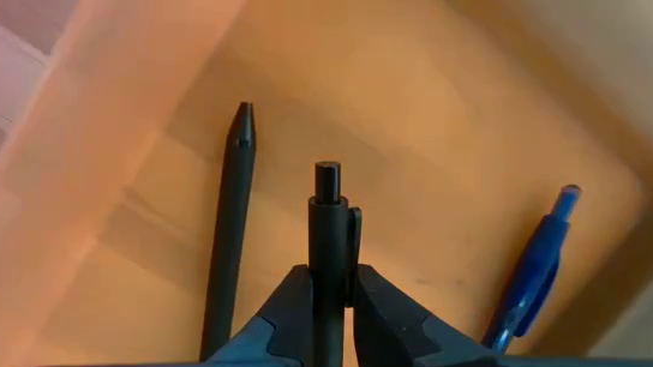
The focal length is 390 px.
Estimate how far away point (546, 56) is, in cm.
13.0
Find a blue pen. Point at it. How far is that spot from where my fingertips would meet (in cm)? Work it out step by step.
Where the fingertips would meet: at (334, 283), depth: about 10.9 cm
Blue pen: at (532, 281), depth: about 14.7 cm
Ahead = object depth - fingertip depth = 14.7 - 10.9 = 3.8 cm
Right of the fingertips: about 7.9 cm
Down from the fingertips: about 0.6 cm
Straight-line distance = sqrt(ahead^2 + right^2 + down^2) = sqrt(3.8^2 + 7.9^2 + 0.6^2) = 8.8 cm
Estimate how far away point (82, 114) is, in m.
0.12
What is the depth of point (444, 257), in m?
0.15
